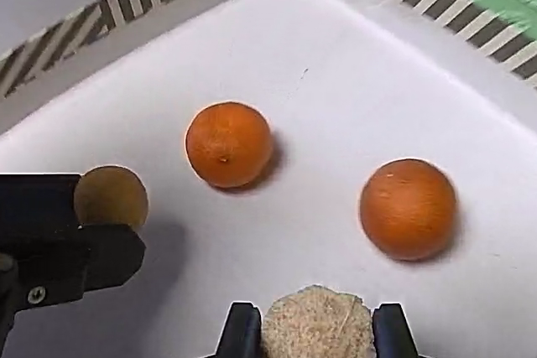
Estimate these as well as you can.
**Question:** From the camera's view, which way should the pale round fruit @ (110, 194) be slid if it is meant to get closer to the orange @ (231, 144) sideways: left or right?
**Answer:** right

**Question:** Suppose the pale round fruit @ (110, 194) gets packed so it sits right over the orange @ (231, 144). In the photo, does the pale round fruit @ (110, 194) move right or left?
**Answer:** right

